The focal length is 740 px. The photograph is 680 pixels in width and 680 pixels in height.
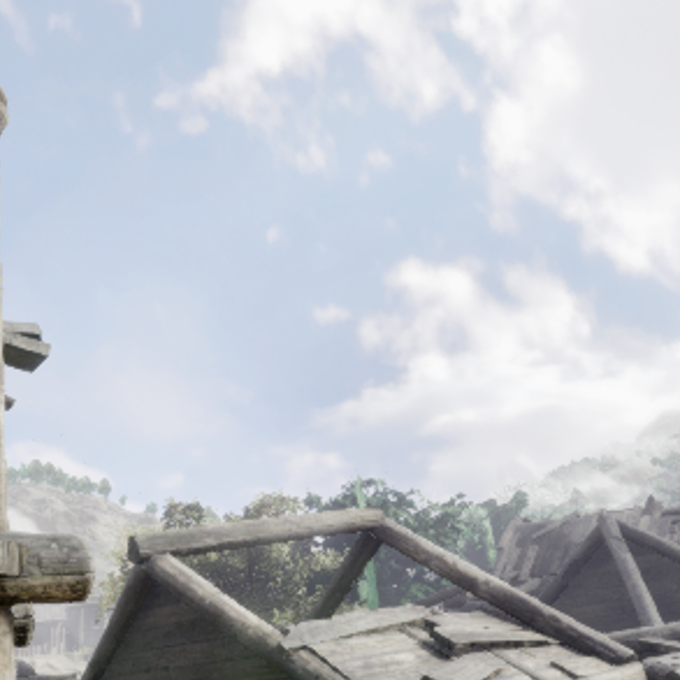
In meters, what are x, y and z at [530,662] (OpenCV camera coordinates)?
(2.57, 4.44, 9.92)

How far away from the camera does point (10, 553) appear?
2.81 m

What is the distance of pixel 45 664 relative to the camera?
49988 mm

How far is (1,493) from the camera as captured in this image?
332 cm

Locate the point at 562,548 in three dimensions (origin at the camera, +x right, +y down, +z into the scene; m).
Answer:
(9.56, 9.19, 31.93)

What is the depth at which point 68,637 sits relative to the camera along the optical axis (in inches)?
2576

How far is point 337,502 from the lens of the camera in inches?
1594

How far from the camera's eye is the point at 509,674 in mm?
9370

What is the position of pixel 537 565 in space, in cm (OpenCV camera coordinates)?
(840, 982, 3160)

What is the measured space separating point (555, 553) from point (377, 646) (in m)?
24.8

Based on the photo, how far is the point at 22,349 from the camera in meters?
6.75

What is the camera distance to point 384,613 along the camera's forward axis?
33.2 feet

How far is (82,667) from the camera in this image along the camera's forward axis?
169 ft
